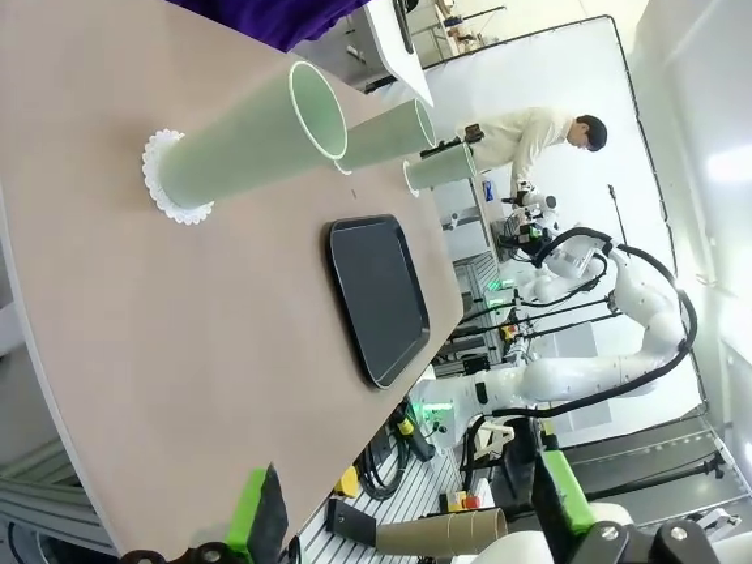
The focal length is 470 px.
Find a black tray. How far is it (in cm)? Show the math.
Position in the image: (379, 289)
Endpoints: (356, 219), (403, 367)
Size in pixels = √((403 - 356)² + (367 - 219)²) = 155 px
Physical size ≈ 28.4 cm
Distance = focal length × physical size / size in pixels = 470 × 28.4 / 155 = 86.1 cm
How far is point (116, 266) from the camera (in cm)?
31.5
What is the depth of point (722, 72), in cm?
248.9
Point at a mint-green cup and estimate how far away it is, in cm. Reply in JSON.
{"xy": [285, 129], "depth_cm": 32.0}
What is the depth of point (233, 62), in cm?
53.7
